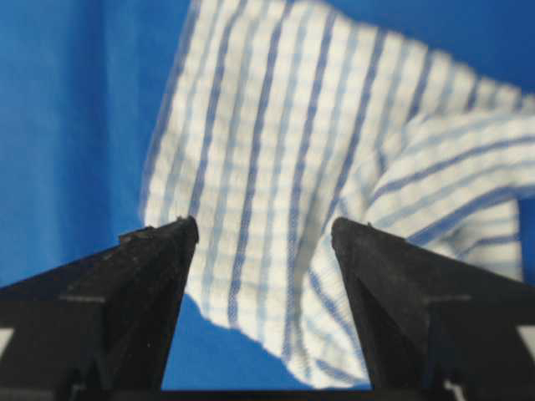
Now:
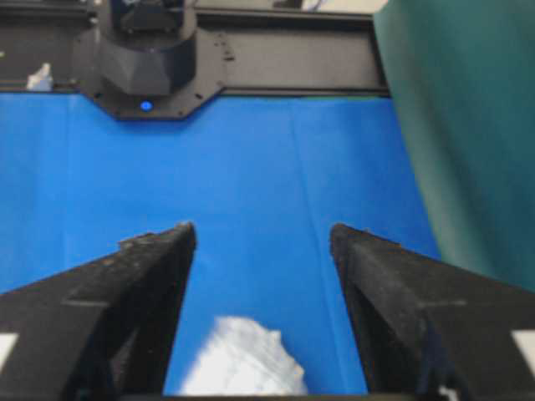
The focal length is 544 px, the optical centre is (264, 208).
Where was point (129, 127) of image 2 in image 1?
out of view
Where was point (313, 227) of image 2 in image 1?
out of view
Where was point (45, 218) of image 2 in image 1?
out of view
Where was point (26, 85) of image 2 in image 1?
out of view
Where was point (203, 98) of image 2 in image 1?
out of view
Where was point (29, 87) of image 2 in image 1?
out of view
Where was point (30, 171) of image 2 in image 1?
out of view
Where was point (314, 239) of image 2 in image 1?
out of view
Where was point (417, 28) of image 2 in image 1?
out of view
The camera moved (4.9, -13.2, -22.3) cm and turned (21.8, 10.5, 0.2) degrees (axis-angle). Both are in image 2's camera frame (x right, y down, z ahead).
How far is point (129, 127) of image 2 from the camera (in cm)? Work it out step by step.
In image 1: out of view, so can't triangulate
Estimated depth ≈ 67.7 cm
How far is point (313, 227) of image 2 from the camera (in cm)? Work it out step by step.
In image 1: out of view, so can't triangulate
Estimated depth ≈ 64.5 cm
